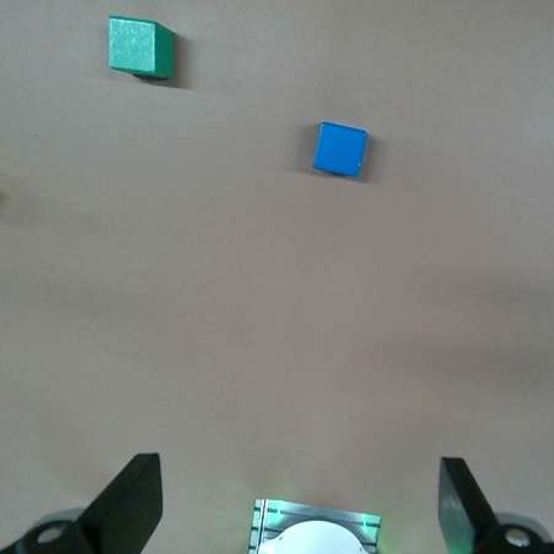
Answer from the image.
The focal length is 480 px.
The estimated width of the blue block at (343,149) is 5.3 centimetres.
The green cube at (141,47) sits 47.7 centimetres from the camera.
